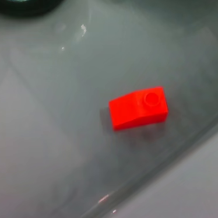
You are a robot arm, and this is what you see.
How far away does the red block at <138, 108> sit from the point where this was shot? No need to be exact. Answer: 19 centimetres, roughly.
